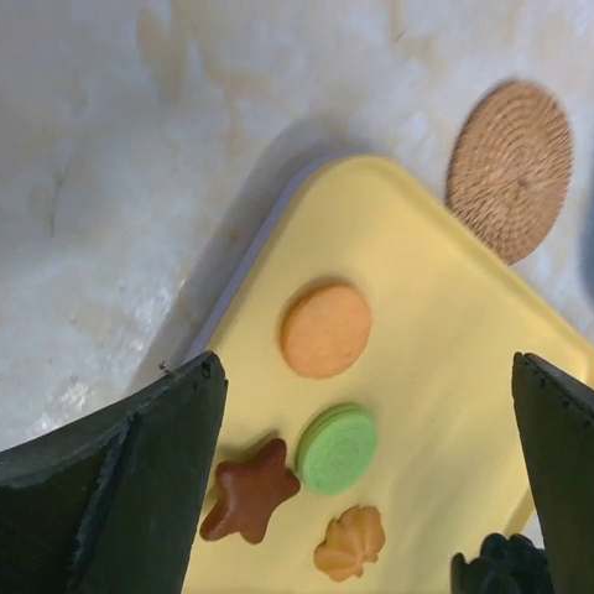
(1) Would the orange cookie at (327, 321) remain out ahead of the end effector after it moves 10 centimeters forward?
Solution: no
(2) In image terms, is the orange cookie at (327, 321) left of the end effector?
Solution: yes
